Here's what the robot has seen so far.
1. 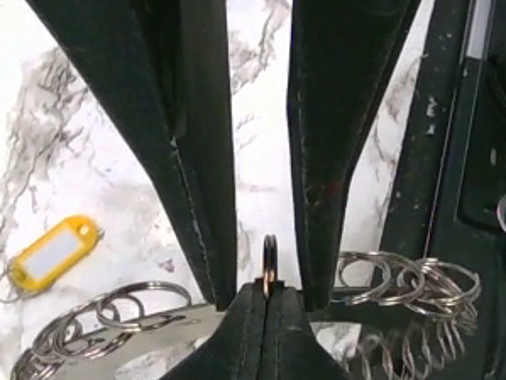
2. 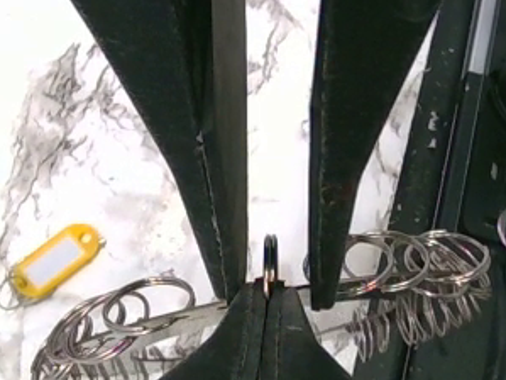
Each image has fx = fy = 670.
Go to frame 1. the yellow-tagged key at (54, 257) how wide 0.9 inches
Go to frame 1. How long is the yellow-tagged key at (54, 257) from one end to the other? 2.1 inches
